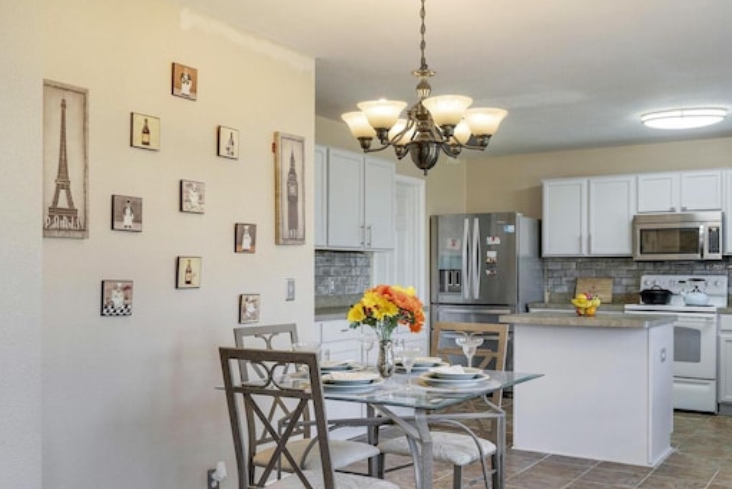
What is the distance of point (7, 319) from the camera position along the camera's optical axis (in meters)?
2.41

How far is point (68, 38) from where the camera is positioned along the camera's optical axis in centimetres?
305

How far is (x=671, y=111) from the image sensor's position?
5602 millimetres

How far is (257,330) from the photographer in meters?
3.37

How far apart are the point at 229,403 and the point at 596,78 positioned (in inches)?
127

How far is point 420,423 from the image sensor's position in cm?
262

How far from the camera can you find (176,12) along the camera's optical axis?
3.53m

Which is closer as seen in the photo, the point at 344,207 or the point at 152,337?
the point at 152,337

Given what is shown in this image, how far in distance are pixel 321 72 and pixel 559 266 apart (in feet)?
12.3

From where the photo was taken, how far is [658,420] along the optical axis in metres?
4.57

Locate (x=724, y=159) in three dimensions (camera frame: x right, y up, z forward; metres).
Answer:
(3.13, 0.74, 6.63)

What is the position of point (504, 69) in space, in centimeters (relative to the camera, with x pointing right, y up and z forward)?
(82, 103, 453)

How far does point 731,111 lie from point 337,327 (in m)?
3.27

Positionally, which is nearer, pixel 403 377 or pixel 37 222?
pixel 37 222

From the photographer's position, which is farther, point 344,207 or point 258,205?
point 344,207

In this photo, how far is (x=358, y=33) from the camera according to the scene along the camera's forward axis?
3918 millimetres

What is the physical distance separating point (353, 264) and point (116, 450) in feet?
11.1

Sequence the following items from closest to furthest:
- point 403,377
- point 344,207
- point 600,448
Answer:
point 403,377 < point 600,448 < point 344,207

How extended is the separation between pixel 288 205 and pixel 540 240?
3962 millimetres

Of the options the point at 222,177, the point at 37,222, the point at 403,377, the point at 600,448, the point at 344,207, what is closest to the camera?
the point at 37,222

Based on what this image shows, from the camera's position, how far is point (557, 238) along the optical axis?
23.5 feet

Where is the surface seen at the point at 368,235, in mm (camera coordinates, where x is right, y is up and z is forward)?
(22, 64, 5773)

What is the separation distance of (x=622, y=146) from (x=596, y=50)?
10.5 feet
